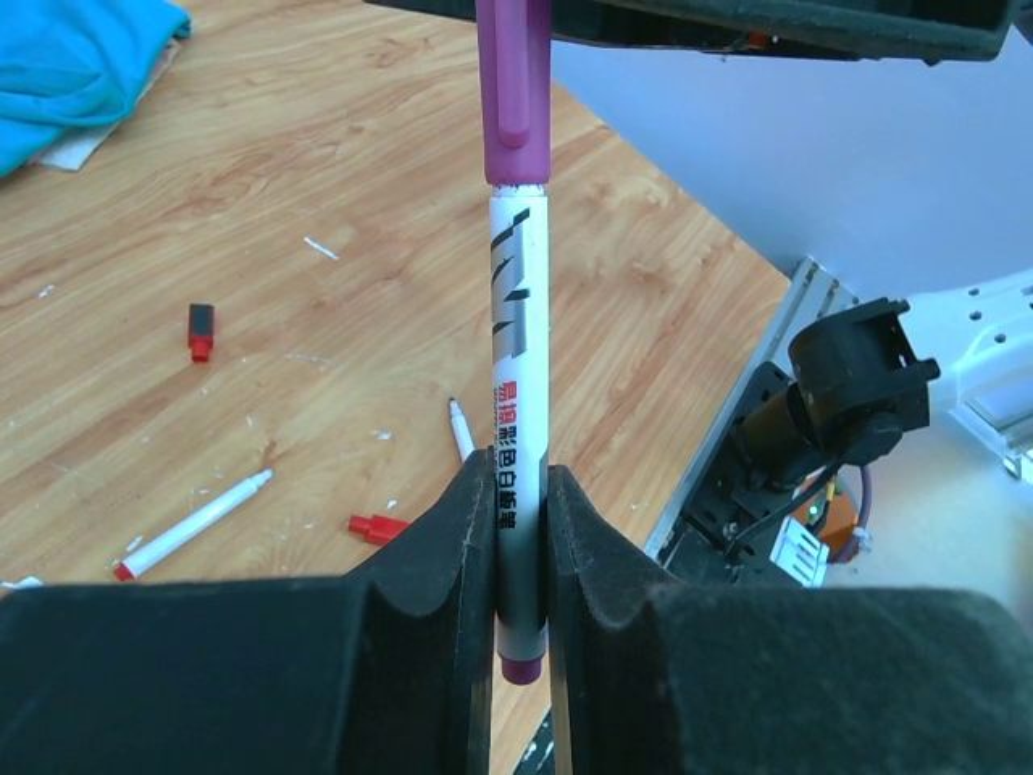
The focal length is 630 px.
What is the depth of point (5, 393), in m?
0.303
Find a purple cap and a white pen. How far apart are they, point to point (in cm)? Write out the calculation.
Purple cap: pixel (514, 28), depth: about 9.3 cm
White pen: pixel (152, 552), depth: about 28.8 cm
Offset in the image plane: about 21.3 cm
Depth offset = 28.8 - 9.3 = 19.5 cm
Straight-line distance = sqrt(offset in the image plane^2 + depth offset^2) = sqrt(21.3^2 + 19.5^2) = 28.9 cm
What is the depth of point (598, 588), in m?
0.075
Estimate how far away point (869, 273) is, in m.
0.689
